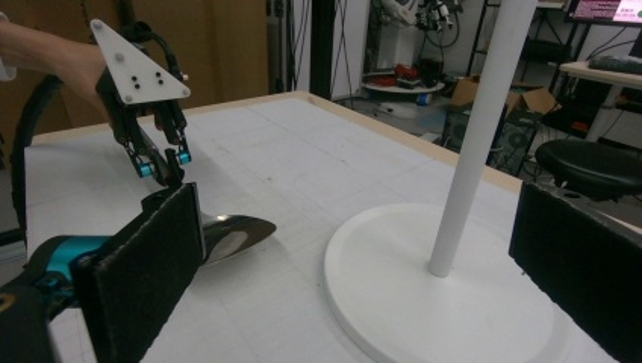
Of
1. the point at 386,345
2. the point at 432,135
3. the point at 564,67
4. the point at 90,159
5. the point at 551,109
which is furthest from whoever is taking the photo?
the point at 551,109

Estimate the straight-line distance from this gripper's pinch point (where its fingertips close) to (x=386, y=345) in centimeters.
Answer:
16.2

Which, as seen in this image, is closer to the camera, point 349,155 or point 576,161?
point 349,155

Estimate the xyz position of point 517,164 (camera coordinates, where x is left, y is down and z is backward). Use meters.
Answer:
(-1.009, -0.087, -1.683)

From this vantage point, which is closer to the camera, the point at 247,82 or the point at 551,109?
the point at 247,82

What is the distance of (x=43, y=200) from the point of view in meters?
0.385

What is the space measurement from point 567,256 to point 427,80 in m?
3.405

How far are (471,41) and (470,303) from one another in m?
3.677

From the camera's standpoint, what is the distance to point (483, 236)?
0.334m

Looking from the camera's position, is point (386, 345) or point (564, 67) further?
point (564, 67)

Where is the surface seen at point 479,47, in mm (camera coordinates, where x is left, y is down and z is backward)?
(-1579, -1330, -3260)

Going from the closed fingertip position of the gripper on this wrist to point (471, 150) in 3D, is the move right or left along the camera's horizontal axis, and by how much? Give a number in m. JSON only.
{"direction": "right", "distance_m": 0.099}

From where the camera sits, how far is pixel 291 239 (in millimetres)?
339

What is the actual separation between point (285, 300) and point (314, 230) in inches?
3.73

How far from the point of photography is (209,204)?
390mm

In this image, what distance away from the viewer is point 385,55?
3.322m

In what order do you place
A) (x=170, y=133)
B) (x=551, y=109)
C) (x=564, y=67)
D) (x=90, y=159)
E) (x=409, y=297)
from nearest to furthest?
(x=409, y=297)
(x=170, y=133)
(x=90, y=159)
(x=564, y=67)
(x=551, y=109)

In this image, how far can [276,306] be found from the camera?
267 millimetres

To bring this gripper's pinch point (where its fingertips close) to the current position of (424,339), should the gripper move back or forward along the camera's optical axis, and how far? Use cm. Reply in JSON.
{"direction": "forward", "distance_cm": 12.0}

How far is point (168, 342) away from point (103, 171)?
31.3cm

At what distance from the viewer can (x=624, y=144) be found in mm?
1626

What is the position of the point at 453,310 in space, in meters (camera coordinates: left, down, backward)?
(-0.103, 0.101, -0.255)

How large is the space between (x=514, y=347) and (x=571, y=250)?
0.205 m

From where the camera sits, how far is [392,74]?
321.7 cm

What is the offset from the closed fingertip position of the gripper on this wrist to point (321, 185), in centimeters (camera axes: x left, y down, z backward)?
(0.7, -0.1, -32.5)

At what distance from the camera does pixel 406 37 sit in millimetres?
3220

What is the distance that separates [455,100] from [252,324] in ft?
9.519
